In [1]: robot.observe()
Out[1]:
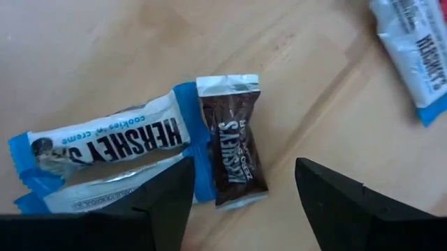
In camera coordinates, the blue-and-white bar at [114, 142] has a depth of 11.0 centimetres.
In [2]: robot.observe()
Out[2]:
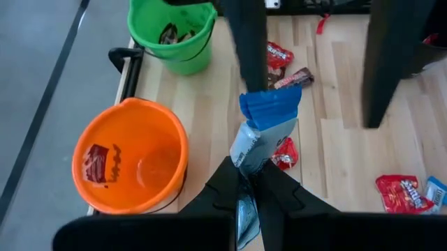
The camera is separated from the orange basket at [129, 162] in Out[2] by 42.5 centimetres.
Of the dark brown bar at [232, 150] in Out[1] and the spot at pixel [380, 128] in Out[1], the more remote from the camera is the spot at pixel [380, 128] in Out[1].
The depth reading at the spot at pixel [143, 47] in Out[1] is 11.9 centimetres.
